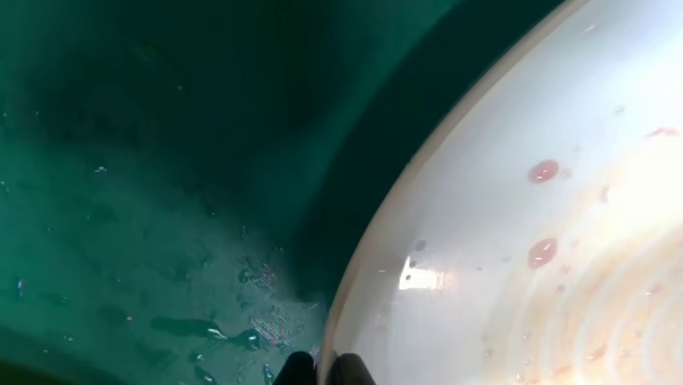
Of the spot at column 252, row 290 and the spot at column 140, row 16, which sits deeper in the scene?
The spot at column 252, row 290
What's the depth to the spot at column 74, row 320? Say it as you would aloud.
Eleven centimetres
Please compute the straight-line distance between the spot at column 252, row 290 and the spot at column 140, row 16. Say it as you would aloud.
Six centimetres
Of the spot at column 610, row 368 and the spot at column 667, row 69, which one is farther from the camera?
The spot at column 610, row 368
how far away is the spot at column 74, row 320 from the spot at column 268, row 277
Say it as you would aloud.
Four centimetres
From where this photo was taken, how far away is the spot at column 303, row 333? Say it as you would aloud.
Eleven centimetres
